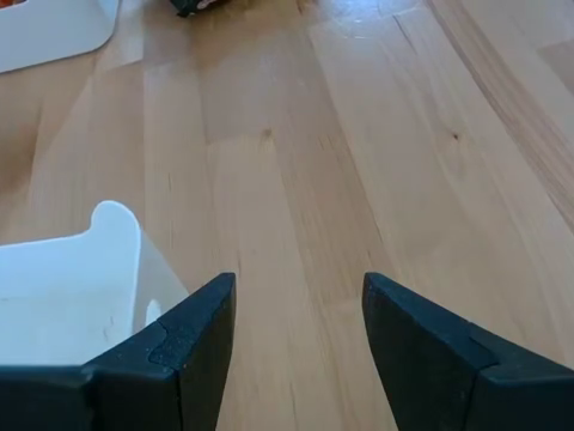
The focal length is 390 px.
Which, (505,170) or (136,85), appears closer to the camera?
(505,170)

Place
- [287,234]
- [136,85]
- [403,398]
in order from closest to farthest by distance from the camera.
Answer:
[403,398], [287,234], [136,85]

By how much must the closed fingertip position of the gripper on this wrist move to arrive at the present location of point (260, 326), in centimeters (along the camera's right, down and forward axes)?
(-1.8, 4.1, 10.2)

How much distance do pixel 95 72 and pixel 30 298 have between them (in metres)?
0.21

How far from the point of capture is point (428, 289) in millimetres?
210

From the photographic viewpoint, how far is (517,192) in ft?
0.75

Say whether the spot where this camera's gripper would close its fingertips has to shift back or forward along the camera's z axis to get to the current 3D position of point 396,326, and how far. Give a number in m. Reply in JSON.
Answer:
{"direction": "back", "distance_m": 0.025}

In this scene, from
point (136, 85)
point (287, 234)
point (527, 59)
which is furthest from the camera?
point (136, 85)

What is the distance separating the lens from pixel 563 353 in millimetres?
189

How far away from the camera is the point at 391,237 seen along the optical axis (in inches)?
8.93

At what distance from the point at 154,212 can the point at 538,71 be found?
272mm

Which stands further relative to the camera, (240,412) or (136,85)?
(136,85)

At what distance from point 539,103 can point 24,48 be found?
0.41 m

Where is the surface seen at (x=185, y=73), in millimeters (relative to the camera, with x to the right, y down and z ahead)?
(-84, -117, 315)

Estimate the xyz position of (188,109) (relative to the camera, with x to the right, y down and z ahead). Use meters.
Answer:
(-0.077, -0.082, 0.296)

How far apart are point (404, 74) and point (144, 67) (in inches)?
8.41

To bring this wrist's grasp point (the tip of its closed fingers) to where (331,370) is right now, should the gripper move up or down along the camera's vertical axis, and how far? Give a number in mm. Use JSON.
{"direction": "down", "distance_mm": 58}

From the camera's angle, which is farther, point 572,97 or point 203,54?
point 203,54

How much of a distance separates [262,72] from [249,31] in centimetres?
5.3

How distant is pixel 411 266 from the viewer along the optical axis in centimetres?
21.8

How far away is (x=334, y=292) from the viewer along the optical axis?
0.709 ft

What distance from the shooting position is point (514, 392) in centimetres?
5.2

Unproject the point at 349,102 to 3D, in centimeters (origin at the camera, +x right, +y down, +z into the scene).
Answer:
(4.4, -8.0, 27.7)

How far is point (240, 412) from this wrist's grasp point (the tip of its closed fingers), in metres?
0.12

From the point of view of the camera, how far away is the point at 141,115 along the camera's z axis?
0.984 feet

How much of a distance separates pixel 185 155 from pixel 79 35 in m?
0.17

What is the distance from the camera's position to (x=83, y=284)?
0.737 ft
